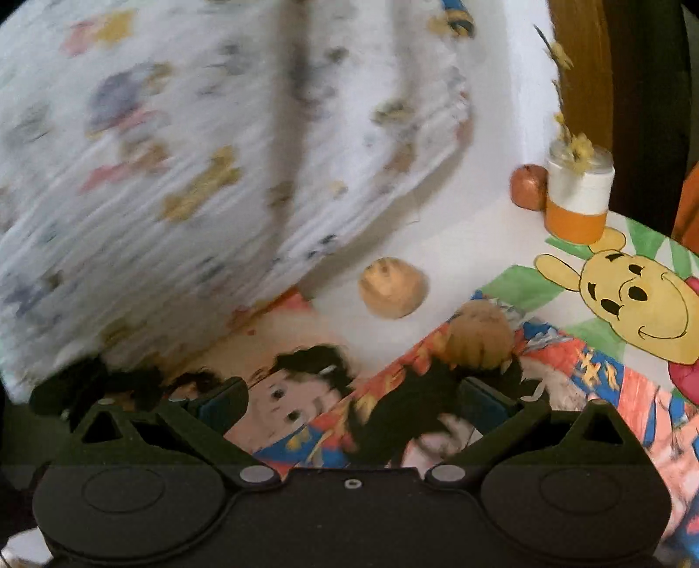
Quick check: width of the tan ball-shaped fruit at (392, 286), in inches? 2.2in.
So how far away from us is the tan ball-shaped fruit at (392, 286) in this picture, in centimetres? 26.8cm.
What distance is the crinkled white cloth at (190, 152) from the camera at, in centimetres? 18.9cm.
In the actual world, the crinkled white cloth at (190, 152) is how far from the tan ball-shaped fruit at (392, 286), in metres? 0.188m.
